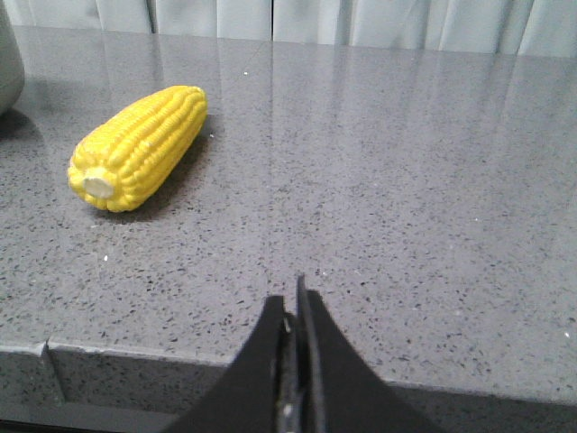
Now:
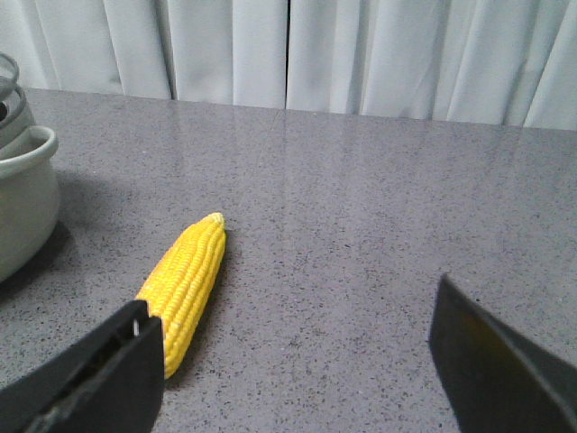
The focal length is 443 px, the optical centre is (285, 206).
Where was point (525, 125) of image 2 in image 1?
[519, 53]
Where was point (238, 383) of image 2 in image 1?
[220, 217]
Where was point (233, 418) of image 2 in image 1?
[215, 241]
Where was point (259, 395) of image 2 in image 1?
[244, 225]
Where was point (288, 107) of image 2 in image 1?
[275, 40]
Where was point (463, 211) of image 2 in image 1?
[462, 104]
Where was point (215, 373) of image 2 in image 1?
[194, 209]
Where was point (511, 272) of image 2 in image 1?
[517, 143]
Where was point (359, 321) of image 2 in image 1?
[355, 175]
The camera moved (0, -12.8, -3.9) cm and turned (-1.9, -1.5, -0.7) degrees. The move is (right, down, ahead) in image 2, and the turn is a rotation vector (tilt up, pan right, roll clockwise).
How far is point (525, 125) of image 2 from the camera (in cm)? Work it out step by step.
Same point in image 1: (519, 53)
Lens distortion: small
With the camera's turn undone = (519, 53) rotated by (1.9, 1.5, 0.7) degrees = (539, 37)
Shift in y = 37 - 125 = -88 px
Pixels from centre = 37 - 206 = -169 px
Depth = (focal length · move down - pixels from centre · move ahead) / shift = (443 · (-12.8) - (-169) · (-3.9)) / (-88) = (-5670.4 - 659.1) / (-88) = -6329.5 / (-88) = 71.9 cm
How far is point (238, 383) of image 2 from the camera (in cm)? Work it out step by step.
Same point in image 1: (220, 217)
Lens distortion: small
With the camera's turn undone = (220, 217) rotated by (1.9, 1.5, 0.7) degrees = (232, 202)
Shift in y = 202 - 383 = -181 px
Pixels from centre = 202 - 206 = -4 px
Depth = (focal length · move down - pixels from centre · move ahead) / shift = (443 · (-12.8) - (-4) · (-3.9)) / (-181) = (-5670.4 - 15.6) / (-181) = -5686 / (-181) = 31.4 cm
